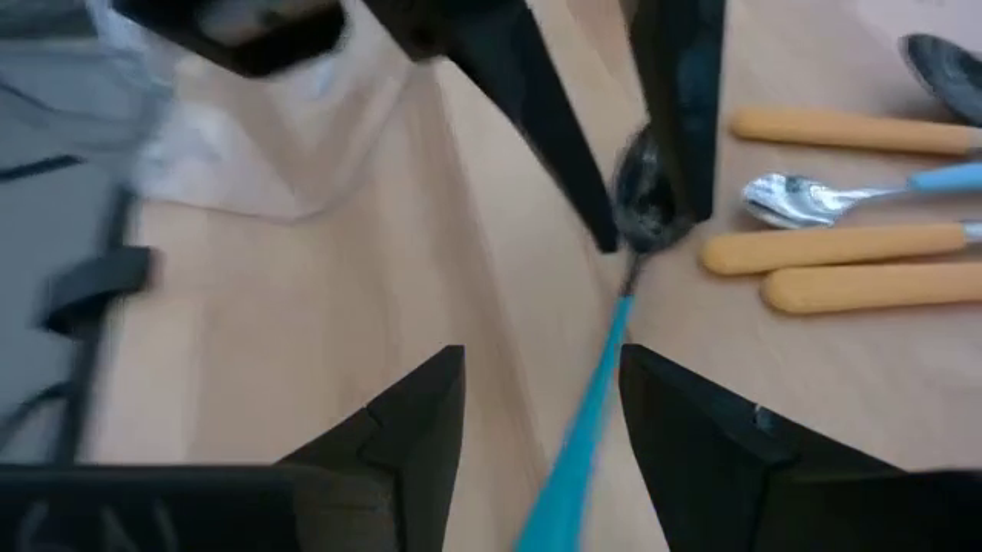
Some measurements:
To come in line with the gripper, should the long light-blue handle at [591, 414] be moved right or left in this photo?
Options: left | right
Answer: left
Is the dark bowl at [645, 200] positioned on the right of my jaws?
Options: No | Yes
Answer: Yes
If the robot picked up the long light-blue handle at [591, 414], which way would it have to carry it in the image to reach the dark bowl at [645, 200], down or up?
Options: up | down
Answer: up
